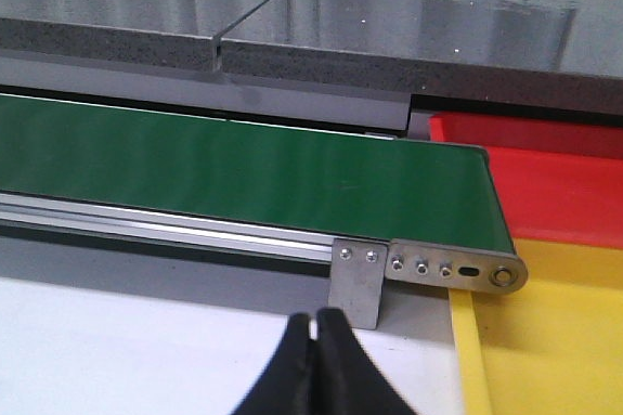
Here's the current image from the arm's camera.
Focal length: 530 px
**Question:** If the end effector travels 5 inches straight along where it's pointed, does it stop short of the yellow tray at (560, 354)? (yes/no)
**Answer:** yes

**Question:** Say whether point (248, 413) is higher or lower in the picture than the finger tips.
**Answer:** lower

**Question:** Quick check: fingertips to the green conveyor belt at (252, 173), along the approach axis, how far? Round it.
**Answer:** 26 centimetres

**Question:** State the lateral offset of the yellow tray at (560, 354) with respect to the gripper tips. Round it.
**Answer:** right: 15 centimetres

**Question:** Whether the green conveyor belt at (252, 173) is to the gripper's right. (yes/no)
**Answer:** no

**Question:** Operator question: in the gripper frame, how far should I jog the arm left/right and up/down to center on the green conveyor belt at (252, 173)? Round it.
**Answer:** left: 4 centimetres; down: 4 centimetres

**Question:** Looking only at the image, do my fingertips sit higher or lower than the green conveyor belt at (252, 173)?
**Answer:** lower

